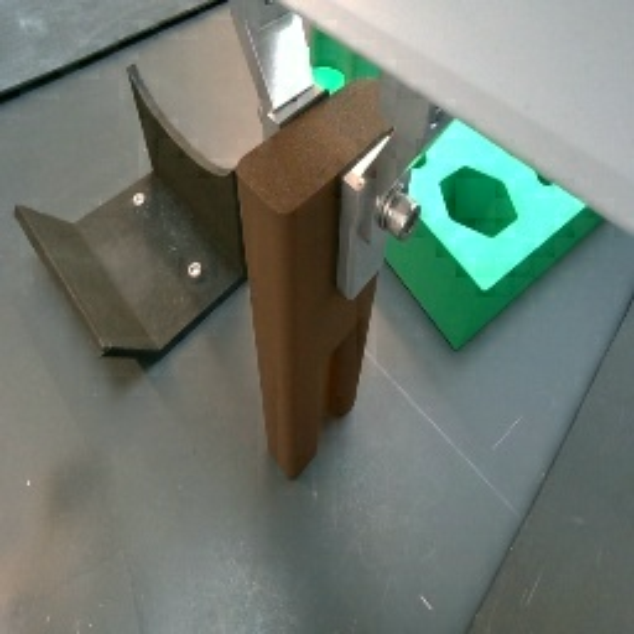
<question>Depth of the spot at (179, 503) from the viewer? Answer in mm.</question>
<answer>213 millimeters</answer>
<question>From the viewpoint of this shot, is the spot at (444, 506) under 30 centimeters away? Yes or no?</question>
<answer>yes</answer>
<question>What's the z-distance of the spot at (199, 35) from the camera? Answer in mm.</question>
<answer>442 millimeters</answer>
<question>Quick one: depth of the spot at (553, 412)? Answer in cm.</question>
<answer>24.7 centimeters</answer>
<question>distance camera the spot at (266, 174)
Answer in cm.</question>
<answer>11.7 centimeters</answer>
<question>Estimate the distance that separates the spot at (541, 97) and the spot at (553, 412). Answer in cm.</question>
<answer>23.3 centimeters</answer>
